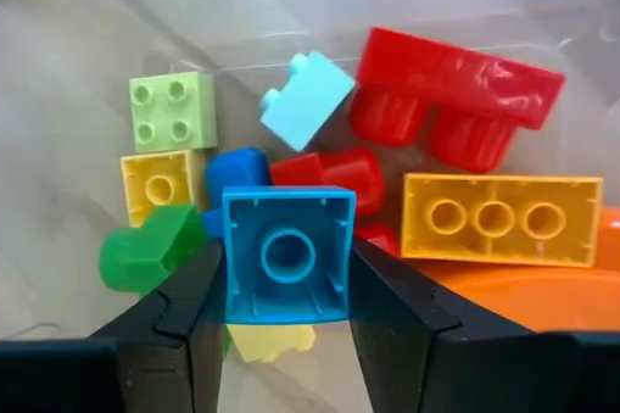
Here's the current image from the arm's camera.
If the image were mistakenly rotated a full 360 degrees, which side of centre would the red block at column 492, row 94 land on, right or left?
right
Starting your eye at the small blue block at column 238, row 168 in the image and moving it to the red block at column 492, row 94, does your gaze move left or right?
right
